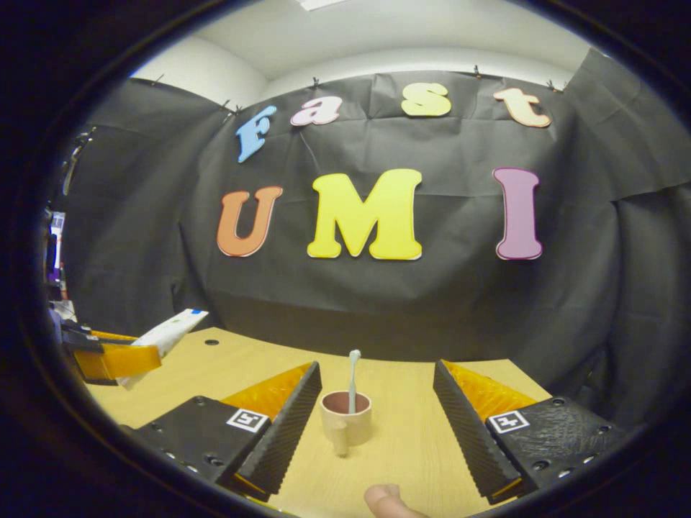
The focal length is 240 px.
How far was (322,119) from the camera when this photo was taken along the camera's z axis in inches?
32.29

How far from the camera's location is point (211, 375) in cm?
44.7

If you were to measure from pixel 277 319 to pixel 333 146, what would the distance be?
2.390 feet

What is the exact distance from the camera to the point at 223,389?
1.296ft

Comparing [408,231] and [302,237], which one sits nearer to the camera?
[408,231]

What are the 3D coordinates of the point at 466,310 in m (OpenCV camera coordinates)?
(0.328, 0.162, 0.557)

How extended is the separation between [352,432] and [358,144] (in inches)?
35.80

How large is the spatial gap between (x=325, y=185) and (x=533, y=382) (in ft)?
3.013

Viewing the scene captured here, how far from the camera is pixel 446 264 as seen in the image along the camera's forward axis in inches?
22.63

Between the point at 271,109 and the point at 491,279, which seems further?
the point at 271,109

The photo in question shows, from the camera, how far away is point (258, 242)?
2.648 ft

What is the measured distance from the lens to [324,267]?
0.706 meters

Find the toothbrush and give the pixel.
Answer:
(353, 380)

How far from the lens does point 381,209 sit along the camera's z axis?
67.0cm

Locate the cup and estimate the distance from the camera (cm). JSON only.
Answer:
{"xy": [348, 423], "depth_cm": 25.6}

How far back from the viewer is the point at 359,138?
0.743 metres

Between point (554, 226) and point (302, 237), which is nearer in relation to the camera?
point (554, 226)

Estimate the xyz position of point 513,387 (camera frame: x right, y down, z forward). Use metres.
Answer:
(0.389, 0.357, 0.358)

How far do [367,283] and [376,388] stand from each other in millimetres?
330
